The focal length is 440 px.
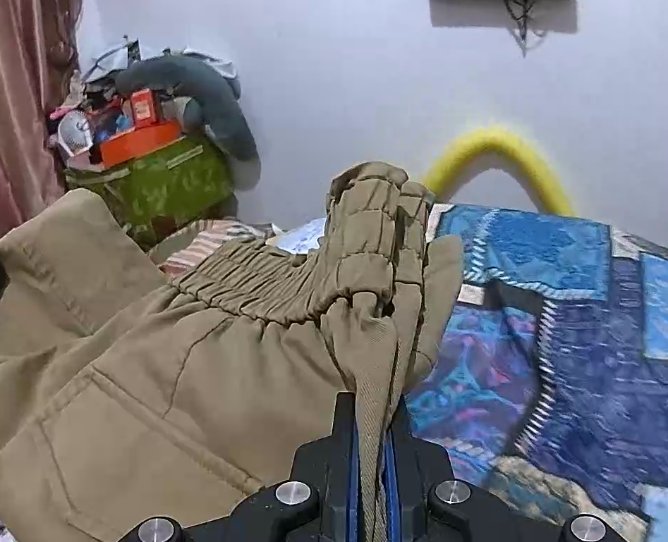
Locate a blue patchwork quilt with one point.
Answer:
(659,356)

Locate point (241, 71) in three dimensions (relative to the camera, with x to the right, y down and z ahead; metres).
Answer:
(-0.343, -0.729, 1.450)

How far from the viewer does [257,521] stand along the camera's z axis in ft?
0.216

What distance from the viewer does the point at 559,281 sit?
494 millimetres

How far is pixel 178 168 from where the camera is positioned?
1.428m

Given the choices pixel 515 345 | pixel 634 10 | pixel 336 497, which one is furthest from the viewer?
pixel 634 10

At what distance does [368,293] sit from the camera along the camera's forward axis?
146mm

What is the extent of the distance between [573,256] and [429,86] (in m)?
0.862

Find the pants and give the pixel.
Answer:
(165,371)

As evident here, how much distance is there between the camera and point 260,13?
129.6 centimetres

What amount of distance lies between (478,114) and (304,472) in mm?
1277

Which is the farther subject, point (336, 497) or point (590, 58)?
point (590, 58)

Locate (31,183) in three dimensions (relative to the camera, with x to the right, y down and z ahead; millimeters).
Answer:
(-1219, -371, 1421)

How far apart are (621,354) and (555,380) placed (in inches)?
3.27

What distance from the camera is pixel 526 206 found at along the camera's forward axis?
1243mm

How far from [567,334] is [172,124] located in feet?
4.595

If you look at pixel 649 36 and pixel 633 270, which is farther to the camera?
pixel 649 36

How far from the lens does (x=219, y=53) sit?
144.8 centimetres

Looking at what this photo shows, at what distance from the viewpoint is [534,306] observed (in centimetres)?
47.3
